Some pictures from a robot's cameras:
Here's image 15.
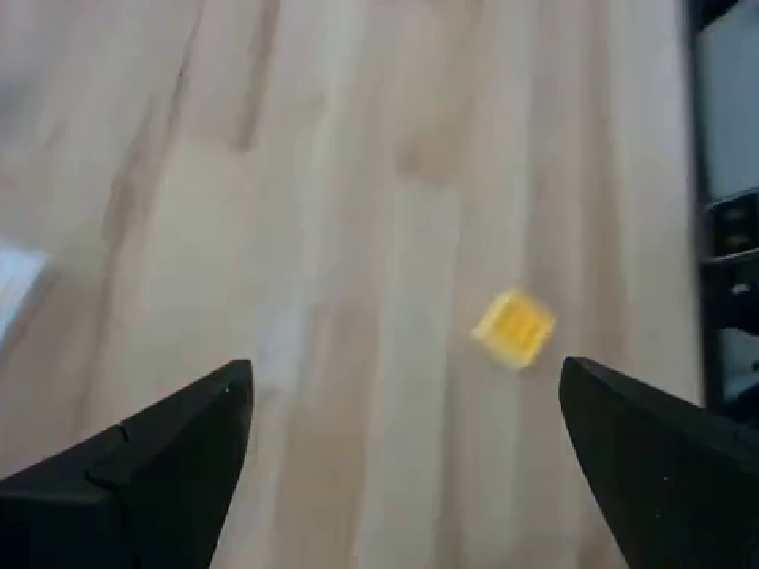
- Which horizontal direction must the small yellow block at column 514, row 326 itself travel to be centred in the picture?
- Left
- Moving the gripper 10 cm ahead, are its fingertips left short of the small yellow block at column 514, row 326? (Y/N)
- Y
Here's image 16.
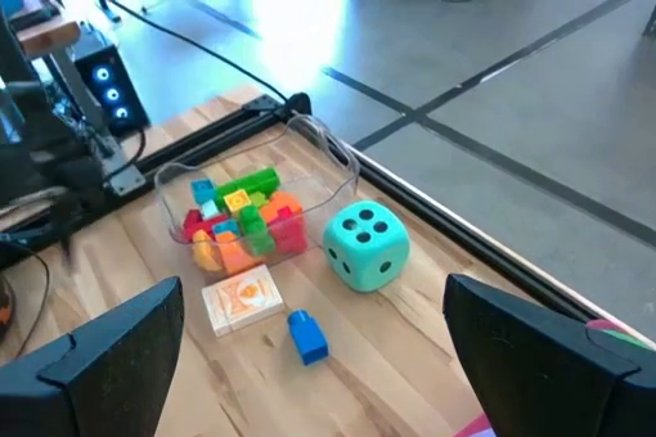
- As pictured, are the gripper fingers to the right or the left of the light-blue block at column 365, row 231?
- Left
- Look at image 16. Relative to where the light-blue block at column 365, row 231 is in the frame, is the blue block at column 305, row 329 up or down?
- Down
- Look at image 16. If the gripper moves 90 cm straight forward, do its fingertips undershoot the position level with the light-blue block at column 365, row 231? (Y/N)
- N
